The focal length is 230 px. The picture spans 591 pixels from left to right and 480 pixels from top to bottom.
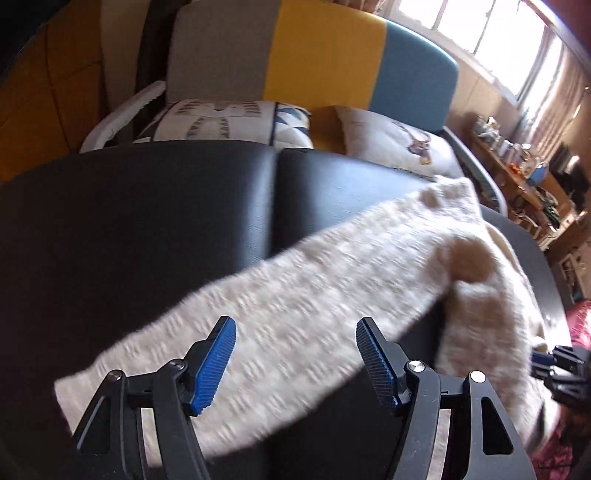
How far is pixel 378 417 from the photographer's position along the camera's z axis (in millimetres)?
147

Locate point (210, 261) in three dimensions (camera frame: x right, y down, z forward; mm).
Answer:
(-78, 3, 197)

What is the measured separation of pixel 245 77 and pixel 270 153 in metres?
0.562

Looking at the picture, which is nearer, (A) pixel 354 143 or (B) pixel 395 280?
(B) pixel 395 280

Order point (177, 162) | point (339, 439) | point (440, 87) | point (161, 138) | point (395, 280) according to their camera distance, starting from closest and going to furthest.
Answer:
point (339, 439) < point (395, 280) < point (177, 162) < point (161, 138) < point (440, 87)

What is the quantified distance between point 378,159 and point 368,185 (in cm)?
38.4

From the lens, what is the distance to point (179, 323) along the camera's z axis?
0.512ft

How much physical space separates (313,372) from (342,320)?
0.046m

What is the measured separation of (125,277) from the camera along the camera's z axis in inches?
6.75

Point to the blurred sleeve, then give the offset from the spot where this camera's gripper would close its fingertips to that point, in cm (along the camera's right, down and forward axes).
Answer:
(296, 295), offset (0.0, -0.5, 4.7)

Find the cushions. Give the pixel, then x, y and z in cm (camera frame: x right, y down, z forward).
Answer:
(229, 118), at (-17.6, -37.0, 50.3)

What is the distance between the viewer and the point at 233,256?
204 millimetres

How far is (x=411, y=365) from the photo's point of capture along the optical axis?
7.4 centimetres

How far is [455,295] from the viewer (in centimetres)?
19.5

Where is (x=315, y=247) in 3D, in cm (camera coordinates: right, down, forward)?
(1.7, -0.9, 19.8)

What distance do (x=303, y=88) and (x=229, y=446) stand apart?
88.9 centimetres

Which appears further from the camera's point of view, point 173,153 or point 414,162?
point 414,162

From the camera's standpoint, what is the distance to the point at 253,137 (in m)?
0.507

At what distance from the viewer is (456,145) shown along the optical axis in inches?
26.66
